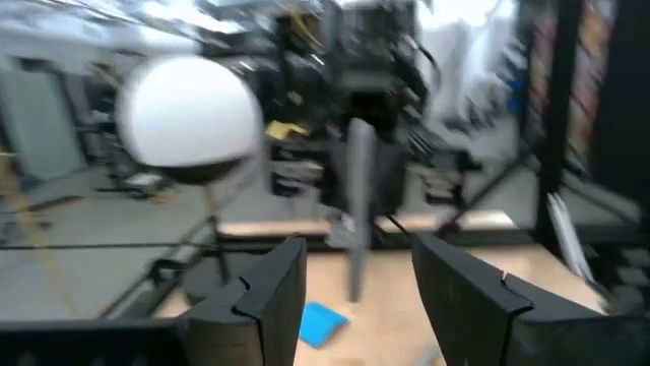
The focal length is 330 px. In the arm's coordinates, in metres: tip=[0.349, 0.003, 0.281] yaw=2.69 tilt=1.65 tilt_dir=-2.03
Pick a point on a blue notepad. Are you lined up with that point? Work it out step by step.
Blue notepad: at (323, 320)
Spot straight below the gripper: below the picture
Gap right in the picture ≈ -0.041 m
Gap up in the picture ≈ 0.334 m
Picture right, in the arm's axes = (cos(yaw), sin(yaw)) = (cos(2.69), sin(2.69)) = (-0.900, 0.436)
Picture up, in the arm's axes = (-sin(yaw), cos(yaw)) = (-0.436, -0.900)
Move = gap right × picture right + gap up × picture up = -0.041 × (-0.900, 0.436) + 0.334 × (-0.436, -0.900) = (-0.109, -0.318) m
New position = tip + move = (0.349, 0.003) + (-0.109, -0.318) = (0.240, -0.315) m
Length of the move = √((-0.109)² + (-0.318)²) = 0.336 m
Lined up (within 0.02 m)? 0.336 ≥ 0.02, so no
